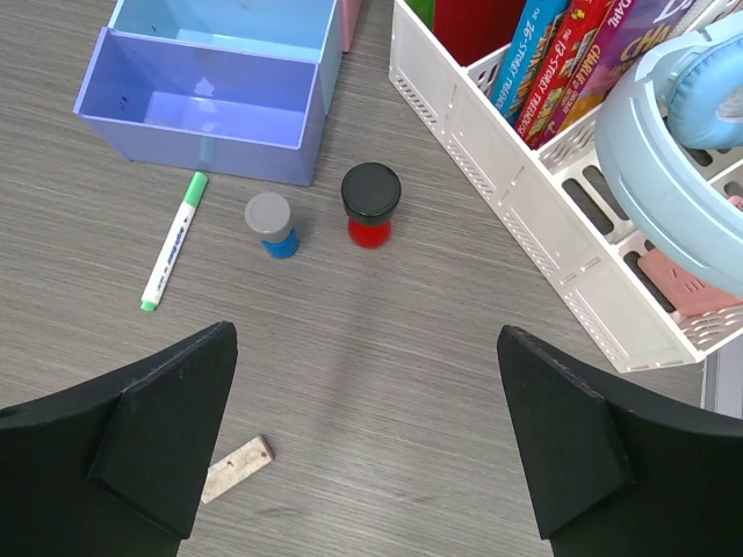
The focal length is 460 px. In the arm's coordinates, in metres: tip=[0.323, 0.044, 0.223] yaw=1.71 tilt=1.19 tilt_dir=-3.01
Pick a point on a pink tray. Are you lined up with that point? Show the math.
Pink tray: pixel (346, 20)
Going straight down, the gripper lands at: (366, 387)
Gap right in the image: about -0.021 m
Gap up in the image: about 0.304 m
Image right, in the arm's axes = (cos(yaw), sin(yaw)) = (cos(1.71), sin(1.71)) = (-0.139, 0.990)
Image up, in the arm's axes = (-sin(yaw), cos(yaw)) = (-0.990, -0.139)
Move = gap right * image right + gap up * image up = -0.021 * (-0.139, 0.990) + 0.304 * (-0.990, -0.139) = (-0.298, -0.063) m
New position = tip + move = (0.323, 0.044) + (-0.298, -0.063) = (0.025, -0.019) m
Distance to move = sqrt((-0.298)^2 + (-0.063)^2) = 0.305 m
Lined up (within 0.02 m)? 0.305 >= 0.02, so no
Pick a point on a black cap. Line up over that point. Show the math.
Black cap: pixel (369, 188)
Going straight down, the gripper lands at: (366, 387)
Gap right in the image: about 0.001 m
Gap up in the image: about 0.126 m
Image right, in the arm's axes = (cos(yaw), sin(yaw)) = (cos(1.71), sin(1.71)) = (-0.139, 0.990)
Image up, in the arm's axes = (-sin(yaw), cos(yaw)) = (-0.990, -0.139)
Move = gap right * image right + gap up * image up = 0.001 * (-0.139, 0.990) + 0.126 * (-0.990, -0.139) = (-0.125, -0.017) m
New position = tip + move = (0.323, 0.044) + (-0.125, -0.017) = (0.198, 0.027) m
Distance to move = sqrt((-0.125)^2 + (-0.017)^2) = 0.126 m
Already lined up (within 0.02 m)? 0.126 >= 0.02, so no
